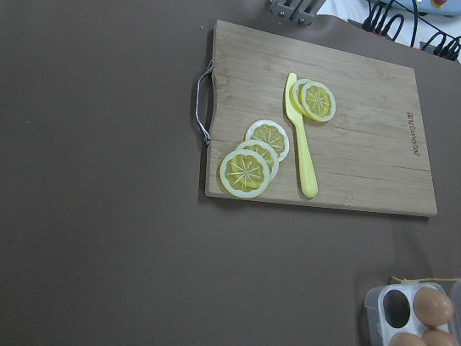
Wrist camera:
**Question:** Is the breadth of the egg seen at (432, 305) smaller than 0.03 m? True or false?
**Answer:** False

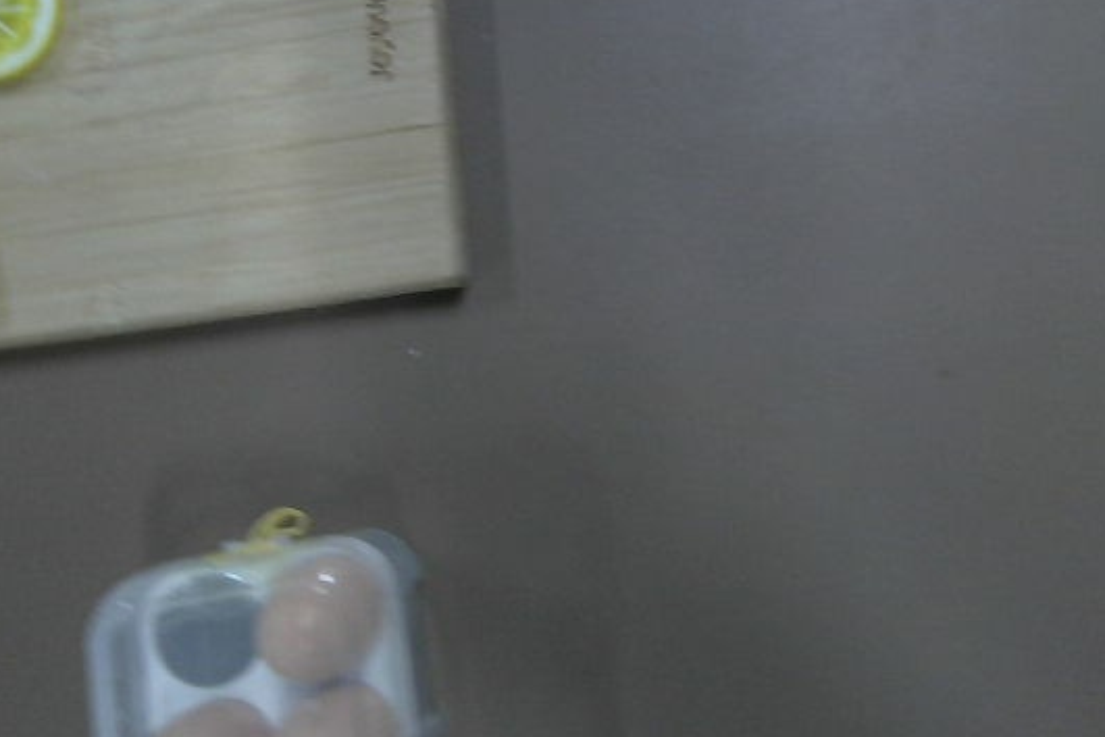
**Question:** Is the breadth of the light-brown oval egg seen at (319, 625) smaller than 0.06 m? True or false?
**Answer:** True

